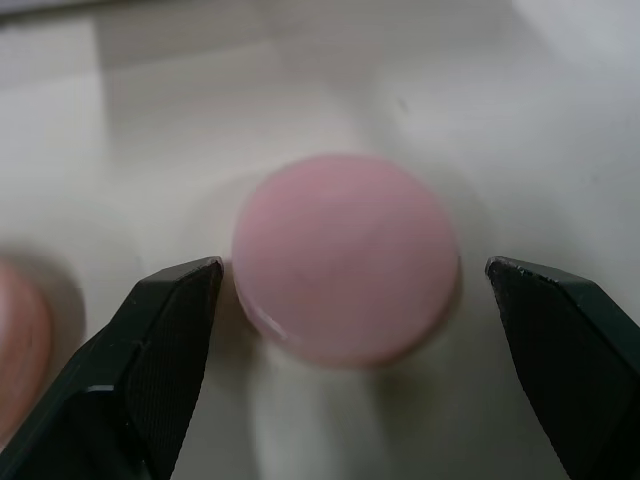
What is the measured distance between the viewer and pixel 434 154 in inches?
5.00

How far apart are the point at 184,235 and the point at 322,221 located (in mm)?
39

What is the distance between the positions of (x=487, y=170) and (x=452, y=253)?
0.139 feet

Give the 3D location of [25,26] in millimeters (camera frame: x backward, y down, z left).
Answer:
(-154, -83, 115)

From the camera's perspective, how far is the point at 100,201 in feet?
0.379

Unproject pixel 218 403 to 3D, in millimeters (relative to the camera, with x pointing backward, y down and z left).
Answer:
(-88, 37, 22)

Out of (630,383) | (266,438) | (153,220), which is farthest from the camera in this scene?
(153,220)

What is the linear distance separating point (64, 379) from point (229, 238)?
0.057m

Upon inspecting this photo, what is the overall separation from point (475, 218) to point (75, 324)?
0.362 feet

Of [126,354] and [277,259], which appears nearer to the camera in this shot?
[126,354]

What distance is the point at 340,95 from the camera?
0.140 metres

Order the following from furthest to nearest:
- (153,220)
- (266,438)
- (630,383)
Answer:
(153,220)
(266,438)
(630,383)

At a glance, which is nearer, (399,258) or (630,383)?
(630,383)

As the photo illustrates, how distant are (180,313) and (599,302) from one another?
0.246 feet

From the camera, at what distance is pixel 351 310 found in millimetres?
90

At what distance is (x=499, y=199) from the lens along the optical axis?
119 mm

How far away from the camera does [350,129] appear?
0.432ft

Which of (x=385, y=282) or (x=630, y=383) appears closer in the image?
(x=630, y=383)

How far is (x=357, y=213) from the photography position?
0.329ft

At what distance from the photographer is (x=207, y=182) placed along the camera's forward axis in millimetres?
118

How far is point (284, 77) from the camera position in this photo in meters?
0.144

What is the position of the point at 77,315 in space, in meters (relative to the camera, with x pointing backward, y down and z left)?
(-0.098, 0.019, 0.060)

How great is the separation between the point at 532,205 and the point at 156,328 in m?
0.109
